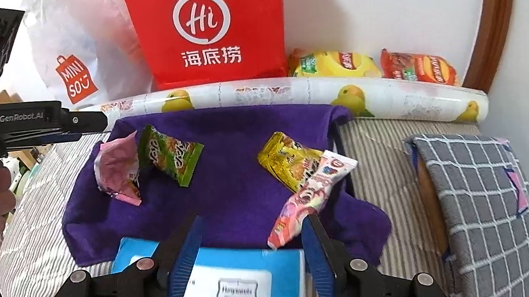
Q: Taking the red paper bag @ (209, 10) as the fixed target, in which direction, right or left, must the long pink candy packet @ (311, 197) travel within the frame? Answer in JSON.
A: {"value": "left"}
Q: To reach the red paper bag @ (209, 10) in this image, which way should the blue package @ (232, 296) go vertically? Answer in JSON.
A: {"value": "up"}
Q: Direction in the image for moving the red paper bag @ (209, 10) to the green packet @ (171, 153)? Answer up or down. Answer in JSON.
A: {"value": "down"}
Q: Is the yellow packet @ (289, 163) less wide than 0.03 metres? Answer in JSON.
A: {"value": false}
